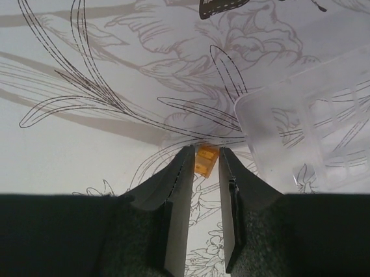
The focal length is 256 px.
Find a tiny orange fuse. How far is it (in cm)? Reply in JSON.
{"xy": [208, 157], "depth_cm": 15.4}
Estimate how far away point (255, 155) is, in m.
0.16
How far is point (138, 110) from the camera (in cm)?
14.8
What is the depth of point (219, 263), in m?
0.19
